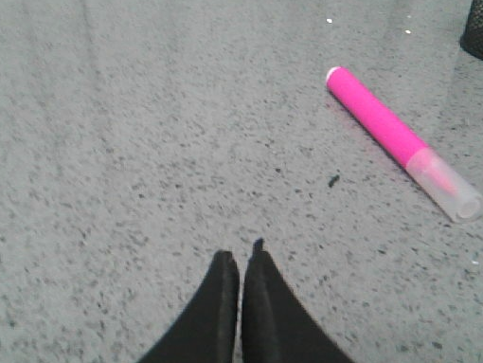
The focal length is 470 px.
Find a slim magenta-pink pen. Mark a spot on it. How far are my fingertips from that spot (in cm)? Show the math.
Where the fingertips would meet: pixel (241, 284), depth ≈ 11.6 cm
Slim magenta-pink pen: pixel (457, 198), depth ≈ 19.4 cm
Ahead = object depth - fingertip depth = 19.4 - 11.6 = 7.8 cm
Right of the fingertips ≈ 8.9 cm
Down from the fingertips ≈ -1.4 cm
Straight-line distance = √(ahead² + right² + down²) = √(7.8² + 8.9² + (-1.4)²) = 11.9 cm
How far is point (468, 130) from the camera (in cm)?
25.4
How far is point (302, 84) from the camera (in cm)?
30.3
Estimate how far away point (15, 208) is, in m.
0.21
